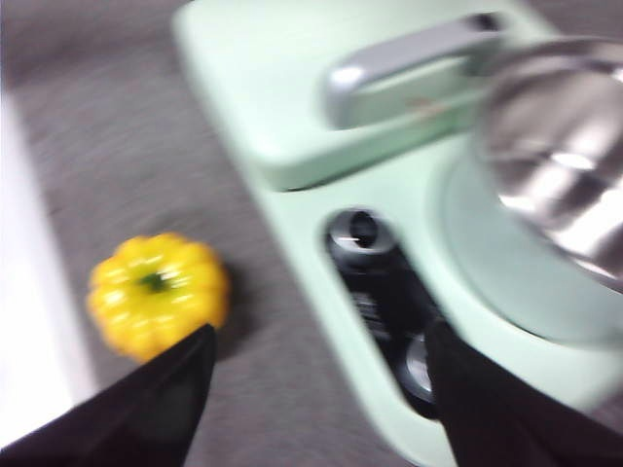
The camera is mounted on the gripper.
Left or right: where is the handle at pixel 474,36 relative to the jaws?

right

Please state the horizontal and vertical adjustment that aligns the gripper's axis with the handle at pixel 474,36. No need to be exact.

right: 9 cm, up: 9 cm

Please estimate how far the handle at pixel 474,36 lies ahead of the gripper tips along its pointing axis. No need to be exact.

around 19 cm

